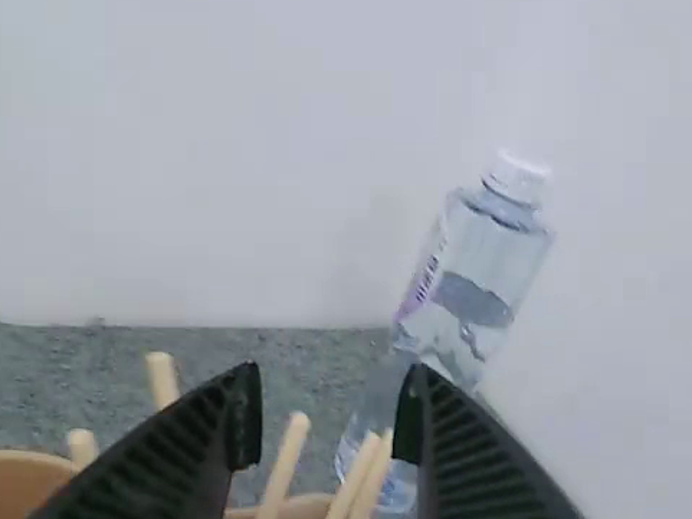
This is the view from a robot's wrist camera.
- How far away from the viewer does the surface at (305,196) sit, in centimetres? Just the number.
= 52.2
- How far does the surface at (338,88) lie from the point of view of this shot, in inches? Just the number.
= 19.0
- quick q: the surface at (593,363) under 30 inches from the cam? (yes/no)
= Yes
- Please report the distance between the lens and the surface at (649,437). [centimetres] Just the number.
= 46.5
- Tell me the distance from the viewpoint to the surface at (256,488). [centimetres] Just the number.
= 40.1
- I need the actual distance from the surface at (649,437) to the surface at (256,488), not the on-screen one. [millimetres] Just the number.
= 274
